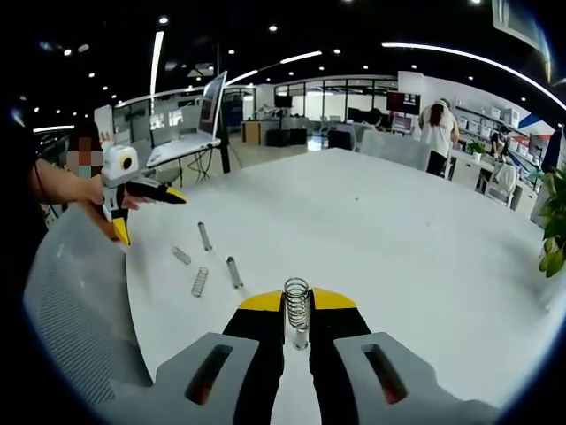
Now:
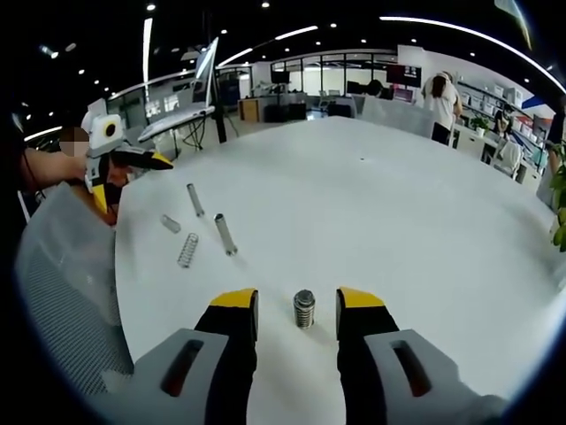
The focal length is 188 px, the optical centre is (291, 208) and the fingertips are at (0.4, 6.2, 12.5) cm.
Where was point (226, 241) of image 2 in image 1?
[234, 277]
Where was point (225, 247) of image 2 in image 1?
[232, 281]
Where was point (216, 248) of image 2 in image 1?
[224, 281]
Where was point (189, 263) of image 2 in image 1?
[200, 293]
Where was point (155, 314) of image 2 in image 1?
[170, 335]
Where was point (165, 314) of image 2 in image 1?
[180, 335]
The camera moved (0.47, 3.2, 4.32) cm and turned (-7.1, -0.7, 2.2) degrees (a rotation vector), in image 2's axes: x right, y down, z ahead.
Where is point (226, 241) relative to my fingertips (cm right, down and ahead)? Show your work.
Same point in image 1: (234, 277)
Lens distortion: too large to triangulate
Depth by eye ≈ 21.6 cm
Right of the camera ≈ -7.8 cm
Down from the camera ≈ 4.0 cm
Offset = (right, down, depth) - fingertips = (-7.8, 4.0, 21.6) - (0.4, 6.2, 12.5) = (-8.2, -2.2, 9.1) cm
Would the fingertips close on that exact spot? no
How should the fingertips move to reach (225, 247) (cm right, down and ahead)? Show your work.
Same point in image 1: (232, 281)
Lens distortion: too large to triangulate
Depth by eye ≈ 22.5 cm
Right of the camera ≈ -8.4 cm
Down from the camera ≈ 5.0 cm
Offset = (right, down, depth) - fingertips = (-8.4, 5.0, 22.5) - (0.4, 6.2, 12.5) = (-8.8, -1.2, 10.0) cm
Would the fingertips close on that exact spot? no
